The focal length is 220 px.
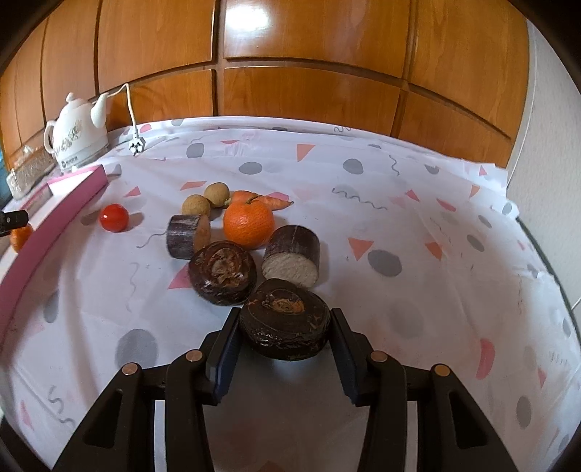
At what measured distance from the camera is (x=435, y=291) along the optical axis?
0.148m

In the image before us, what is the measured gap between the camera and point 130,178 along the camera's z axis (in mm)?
237

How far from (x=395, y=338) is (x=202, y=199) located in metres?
0.184

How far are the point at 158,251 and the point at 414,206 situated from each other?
282mm

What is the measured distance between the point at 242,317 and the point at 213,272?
3.8cm

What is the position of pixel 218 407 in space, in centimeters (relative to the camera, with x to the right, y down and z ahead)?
(-3.2, 7.5, 8.6)

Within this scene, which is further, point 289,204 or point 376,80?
point 376,80

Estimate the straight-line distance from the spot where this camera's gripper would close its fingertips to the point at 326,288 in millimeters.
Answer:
35

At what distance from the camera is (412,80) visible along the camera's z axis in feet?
0.955

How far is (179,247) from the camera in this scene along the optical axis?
0.139 meters

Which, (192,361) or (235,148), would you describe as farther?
(235,148)

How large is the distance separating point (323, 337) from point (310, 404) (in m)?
0.036

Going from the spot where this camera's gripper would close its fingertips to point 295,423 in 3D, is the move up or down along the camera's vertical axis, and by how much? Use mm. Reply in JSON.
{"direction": "down", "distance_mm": 44}

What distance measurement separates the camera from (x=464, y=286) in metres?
0.152

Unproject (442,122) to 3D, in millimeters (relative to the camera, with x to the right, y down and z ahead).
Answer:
(343, -285, 335)

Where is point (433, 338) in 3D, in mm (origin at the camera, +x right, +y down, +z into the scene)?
(99, 57, 118)

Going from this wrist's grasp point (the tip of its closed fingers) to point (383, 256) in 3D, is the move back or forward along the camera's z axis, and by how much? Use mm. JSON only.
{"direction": "forward", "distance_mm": 44}

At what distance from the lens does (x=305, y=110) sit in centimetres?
38.0

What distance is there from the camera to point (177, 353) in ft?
0.341

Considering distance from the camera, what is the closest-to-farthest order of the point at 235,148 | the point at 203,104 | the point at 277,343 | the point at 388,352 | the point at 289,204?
the point at 277,343 < the point at 388,352 < the point at 289,204 < the point at 235,148 < the point at 203,104

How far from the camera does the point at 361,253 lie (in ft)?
0.569

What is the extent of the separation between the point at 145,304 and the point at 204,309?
0.042 meters

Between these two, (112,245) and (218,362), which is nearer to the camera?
(218,362)

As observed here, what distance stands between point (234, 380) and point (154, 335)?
0.180 feet

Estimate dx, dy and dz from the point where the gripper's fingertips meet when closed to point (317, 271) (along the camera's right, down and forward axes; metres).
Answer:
(0.018, -0.025, 0.004)

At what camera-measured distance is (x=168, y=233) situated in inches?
5.42

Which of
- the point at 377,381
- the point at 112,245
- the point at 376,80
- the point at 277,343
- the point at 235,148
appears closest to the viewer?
the point at 377,381
